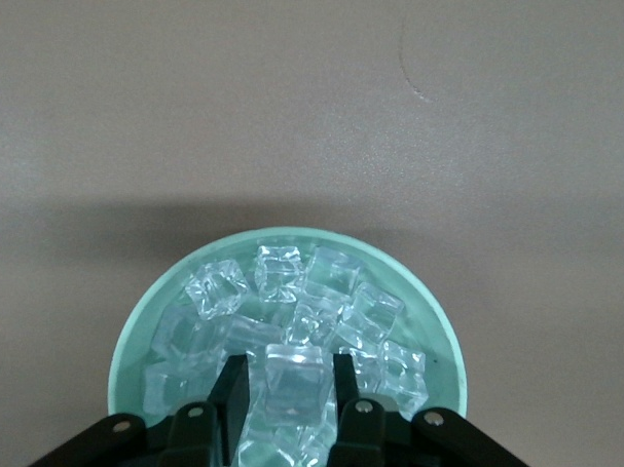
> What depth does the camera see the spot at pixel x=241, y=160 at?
189 mm.
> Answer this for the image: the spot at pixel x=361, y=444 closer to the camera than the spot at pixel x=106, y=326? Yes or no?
Yes
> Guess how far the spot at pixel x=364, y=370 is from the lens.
Maybe 166 mm.
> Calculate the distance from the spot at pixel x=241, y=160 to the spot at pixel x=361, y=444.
I get 135 mm.
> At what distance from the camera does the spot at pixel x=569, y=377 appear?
I'd say 203 mm.
